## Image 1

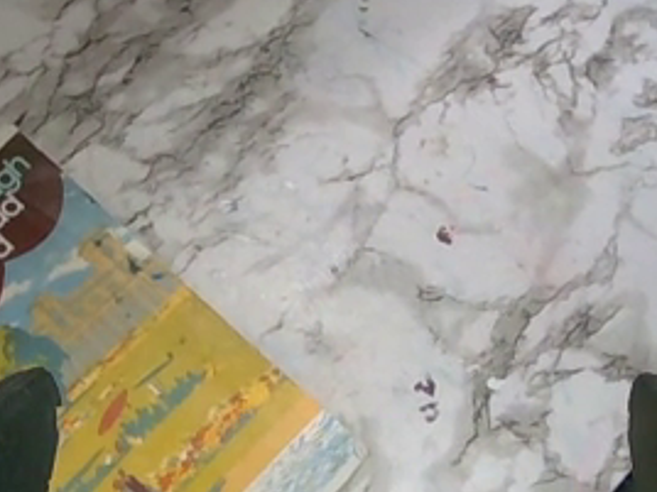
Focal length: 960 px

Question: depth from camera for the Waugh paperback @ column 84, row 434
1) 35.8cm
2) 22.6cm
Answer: 1) 35.8cm

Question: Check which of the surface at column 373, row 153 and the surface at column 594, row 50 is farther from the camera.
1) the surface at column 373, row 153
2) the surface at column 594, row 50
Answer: 2) the surface at column 594, row 50

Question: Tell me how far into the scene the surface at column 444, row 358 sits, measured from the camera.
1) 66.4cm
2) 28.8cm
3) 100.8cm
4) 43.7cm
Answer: 4) 43.7cm

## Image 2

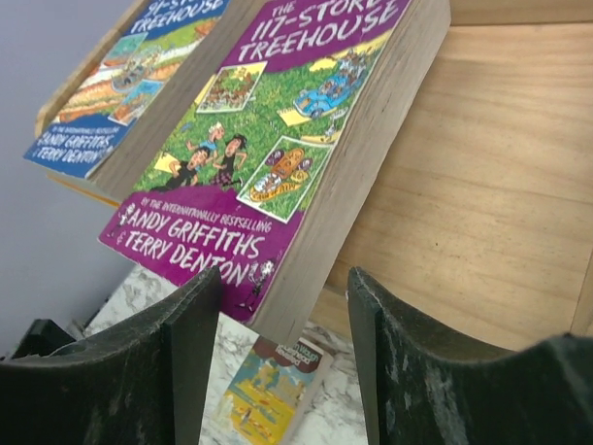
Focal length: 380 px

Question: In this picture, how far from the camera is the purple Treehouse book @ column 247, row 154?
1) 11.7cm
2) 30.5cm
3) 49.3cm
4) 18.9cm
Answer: 4) 18.9cm

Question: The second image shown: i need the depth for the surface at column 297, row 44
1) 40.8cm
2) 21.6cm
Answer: 2) 21.6cm

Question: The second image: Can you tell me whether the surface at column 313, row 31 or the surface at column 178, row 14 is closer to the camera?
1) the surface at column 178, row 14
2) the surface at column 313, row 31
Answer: 2) the surface at column 313, row 31

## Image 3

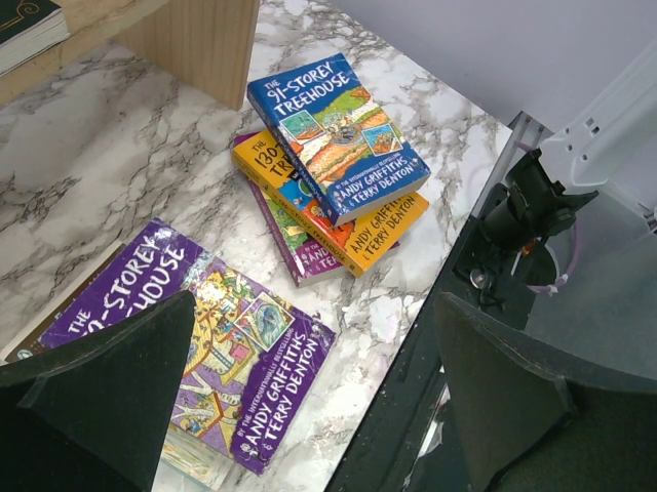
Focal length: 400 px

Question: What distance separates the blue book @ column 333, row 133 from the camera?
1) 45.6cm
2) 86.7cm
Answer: 1) 45.6cm

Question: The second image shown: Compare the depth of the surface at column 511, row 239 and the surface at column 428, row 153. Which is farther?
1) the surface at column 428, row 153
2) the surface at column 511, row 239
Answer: 1) the surface at column 428, row 153

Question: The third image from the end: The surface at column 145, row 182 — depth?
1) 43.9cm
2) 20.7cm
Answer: 1) 43.9cm

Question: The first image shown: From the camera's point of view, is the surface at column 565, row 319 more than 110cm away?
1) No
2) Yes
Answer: 1) No

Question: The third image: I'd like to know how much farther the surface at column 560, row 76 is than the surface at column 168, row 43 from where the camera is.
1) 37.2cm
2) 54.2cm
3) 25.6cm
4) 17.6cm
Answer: 4) 17.6cm

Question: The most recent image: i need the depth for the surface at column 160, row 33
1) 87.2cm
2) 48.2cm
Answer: 2) 48.2cm

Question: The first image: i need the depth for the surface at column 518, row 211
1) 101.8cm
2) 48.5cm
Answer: 2) 48.5cm

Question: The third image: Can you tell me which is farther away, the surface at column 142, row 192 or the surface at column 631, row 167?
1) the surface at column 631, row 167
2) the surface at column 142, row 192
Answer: 1) the surface at column 631, row 167

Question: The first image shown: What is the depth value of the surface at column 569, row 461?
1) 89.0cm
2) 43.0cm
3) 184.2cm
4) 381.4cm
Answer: 2) 43.0cm

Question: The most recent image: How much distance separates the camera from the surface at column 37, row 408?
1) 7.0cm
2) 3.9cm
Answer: 1) 7.0cm

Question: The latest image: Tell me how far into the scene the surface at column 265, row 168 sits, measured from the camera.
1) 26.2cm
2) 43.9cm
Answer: 2) 43.9cm

